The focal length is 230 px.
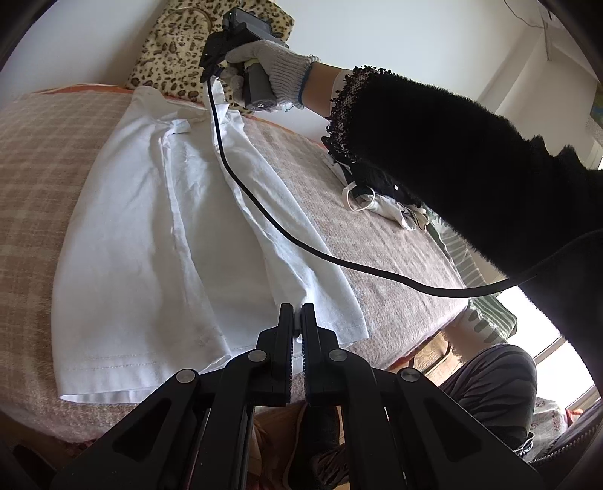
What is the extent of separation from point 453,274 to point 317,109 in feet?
1.856

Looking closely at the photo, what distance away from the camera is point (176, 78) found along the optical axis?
0.393 metres

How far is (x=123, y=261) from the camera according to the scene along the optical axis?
5.11 inches

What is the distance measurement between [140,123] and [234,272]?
27.2 cm

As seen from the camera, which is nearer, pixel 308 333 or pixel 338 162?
pixel 308 333

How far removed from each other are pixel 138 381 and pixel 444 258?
697 mm

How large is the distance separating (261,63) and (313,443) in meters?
0.632

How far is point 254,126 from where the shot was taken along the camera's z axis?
0.478m

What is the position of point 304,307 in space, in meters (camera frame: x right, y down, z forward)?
(0.004, 0.029, 0.117)

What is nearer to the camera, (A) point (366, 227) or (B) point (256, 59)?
(B) point (256, 59)

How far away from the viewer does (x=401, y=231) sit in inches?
19.29

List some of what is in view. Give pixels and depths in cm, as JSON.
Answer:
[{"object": "white T-shirt", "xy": [151, 234], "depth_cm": 15.8}]

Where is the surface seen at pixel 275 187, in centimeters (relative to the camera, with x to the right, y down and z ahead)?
(-2.6, -7.4, 27.4)

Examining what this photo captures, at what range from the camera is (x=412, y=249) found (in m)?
0.450

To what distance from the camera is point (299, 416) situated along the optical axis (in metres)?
0.440

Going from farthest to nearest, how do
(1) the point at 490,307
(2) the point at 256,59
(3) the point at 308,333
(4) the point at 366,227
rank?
(1) the point at 490,307 → (4) the point at 366,227 → (2) the point at 256,59 → (3) the point at 308,333

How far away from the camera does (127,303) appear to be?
0.373 feet

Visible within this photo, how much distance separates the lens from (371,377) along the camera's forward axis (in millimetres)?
67
